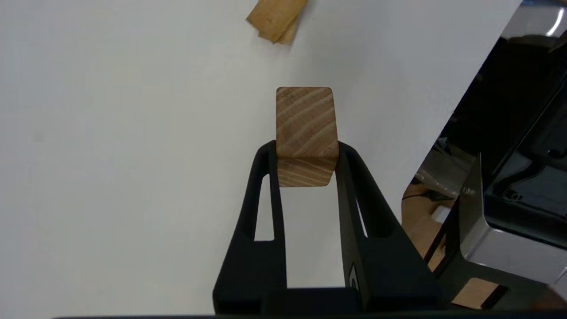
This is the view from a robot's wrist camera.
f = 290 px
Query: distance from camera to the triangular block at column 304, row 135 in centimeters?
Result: 12.1 centimetres
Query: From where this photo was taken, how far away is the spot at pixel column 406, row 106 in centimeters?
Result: 29.9 centimetres
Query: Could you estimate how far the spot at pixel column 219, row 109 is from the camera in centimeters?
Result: 29.8 centimetres
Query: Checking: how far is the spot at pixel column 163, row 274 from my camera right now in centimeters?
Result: 39.1 centimetres
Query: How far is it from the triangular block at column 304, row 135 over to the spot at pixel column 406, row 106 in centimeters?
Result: 21.8 centimetres
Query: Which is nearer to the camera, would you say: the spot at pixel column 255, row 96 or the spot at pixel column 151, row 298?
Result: the spot at pixel column 255, row 96
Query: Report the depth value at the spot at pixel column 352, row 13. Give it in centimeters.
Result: 26.2 centimetres
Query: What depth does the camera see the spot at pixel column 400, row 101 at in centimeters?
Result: 29.7 centimetres
